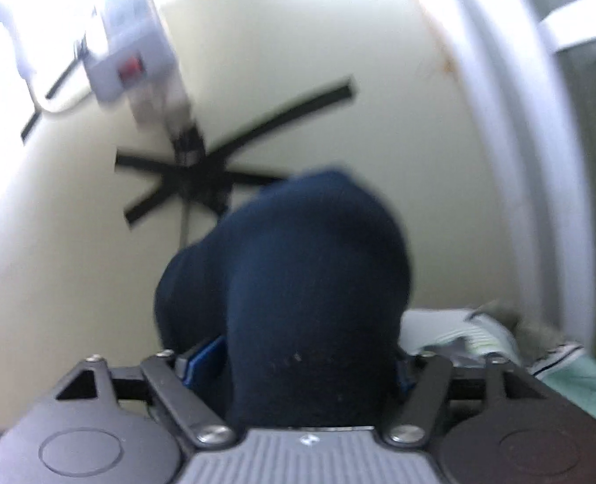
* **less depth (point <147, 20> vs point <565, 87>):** Point <565, 87>.
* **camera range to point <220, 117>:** 0.255 meters.
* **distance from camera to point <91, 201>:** 0.275 meters.
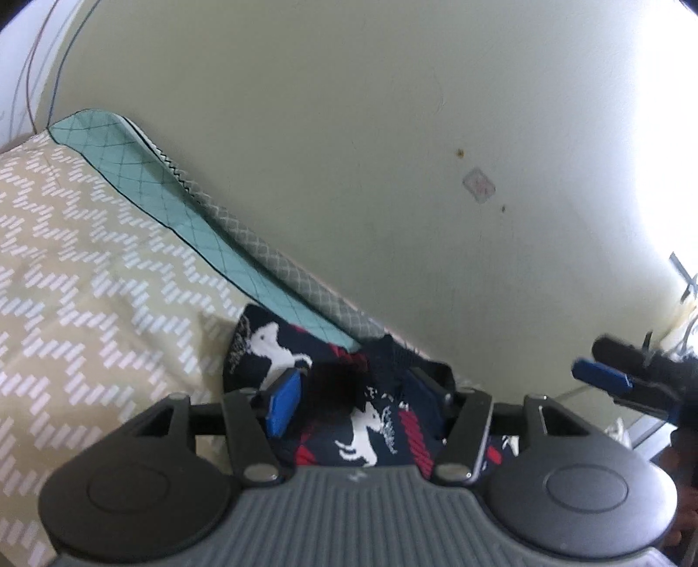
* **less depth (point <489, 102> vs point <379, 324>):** Point <489, 102>.
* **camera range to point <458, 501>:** 0.051 meters.
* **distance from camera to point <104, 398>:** 0.141 meters.
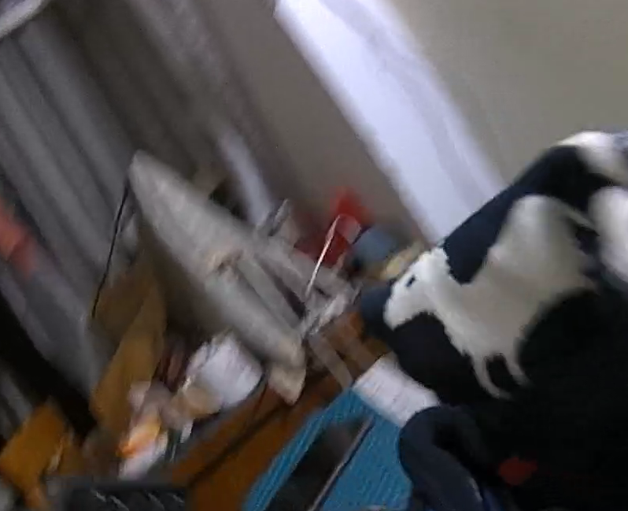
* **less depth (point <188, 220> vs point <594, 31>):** Point <594, 31>.
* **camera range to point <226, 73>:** 1.170 meters.
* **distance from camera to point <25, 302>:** 1.810 meters.
